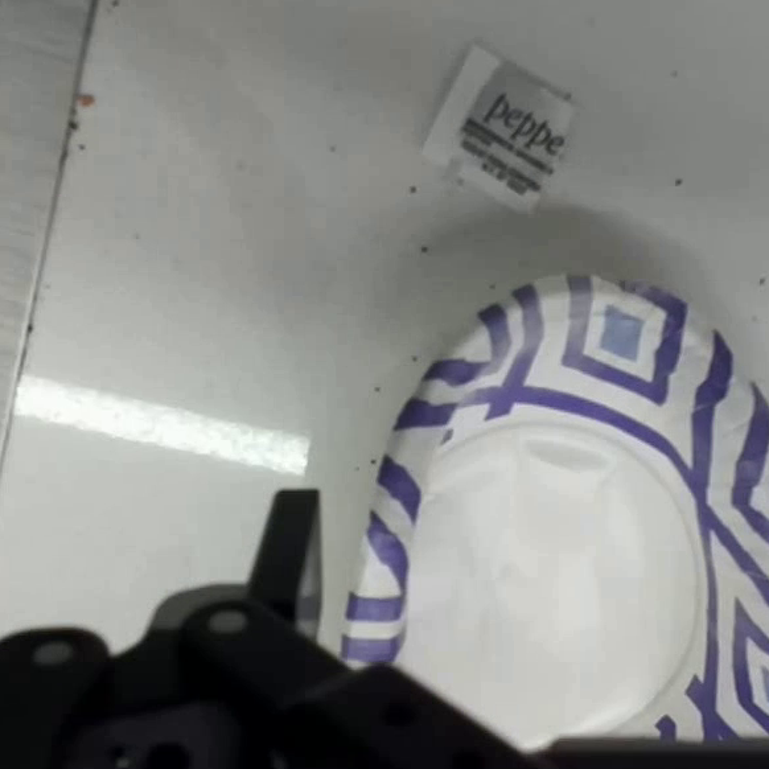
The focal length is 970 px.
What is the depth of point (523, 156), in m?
0.218
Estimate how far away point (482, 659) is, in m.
0.260
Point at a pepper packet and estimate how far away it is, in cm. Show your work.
Pixel: (505, 130)
Opposite edges: (441, 98), (560, 159)
Span in the image = sqrt((560 - 441)^2 + (159 - 98)^2) = 134 px
Real span ≈ 3.0 cm
Depth = focal length * real span / span in the image = 970 * 3.0 / 134 = 21.7 cm
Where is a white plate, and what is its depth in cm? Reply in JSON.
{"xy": [547, 576], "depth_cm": 25.5}
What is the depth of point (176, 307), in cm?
21.8
